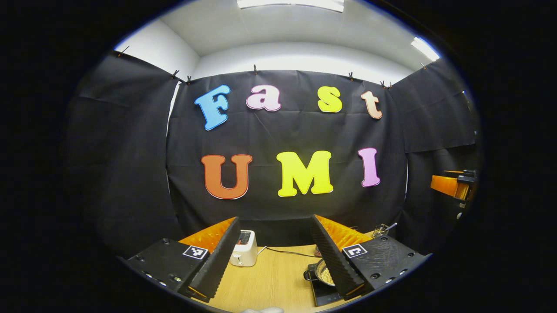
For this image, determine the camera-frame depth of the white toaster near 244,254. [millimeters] 432
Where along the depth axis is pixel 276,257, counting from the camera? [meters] 0.550
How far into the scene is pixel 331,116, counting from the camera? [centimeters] 80.7
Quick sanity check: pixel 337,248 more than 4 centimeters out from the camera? yes
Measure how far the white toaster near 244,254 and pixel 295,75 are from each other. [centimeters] 122.3
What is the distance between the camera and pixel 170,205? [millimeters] 614
